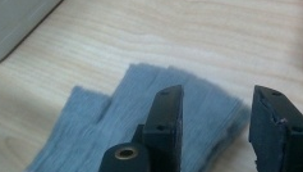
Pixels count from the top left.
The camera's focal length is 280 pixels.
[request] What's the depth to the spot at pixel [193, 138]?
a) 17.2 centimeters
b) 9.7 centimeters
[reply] a)
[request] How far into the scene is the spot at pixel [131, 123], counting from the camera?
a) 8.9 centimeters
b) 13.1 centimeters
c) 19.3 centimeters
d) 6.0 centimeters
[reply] c)
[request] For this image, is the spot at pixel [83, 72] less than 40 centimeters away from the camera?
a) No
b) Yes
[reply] b)
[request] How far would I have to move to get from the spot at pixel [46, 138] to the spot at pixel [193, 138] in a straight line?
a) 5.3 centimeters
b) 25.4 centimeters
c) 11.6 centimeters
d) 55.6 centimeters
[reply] c)
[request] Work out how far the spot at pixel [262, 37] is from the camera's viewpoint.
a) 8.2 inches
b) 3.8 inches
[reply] a)
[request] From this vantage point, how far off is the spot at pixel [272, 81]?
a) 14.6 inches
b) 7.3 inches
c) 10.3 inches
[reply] b)
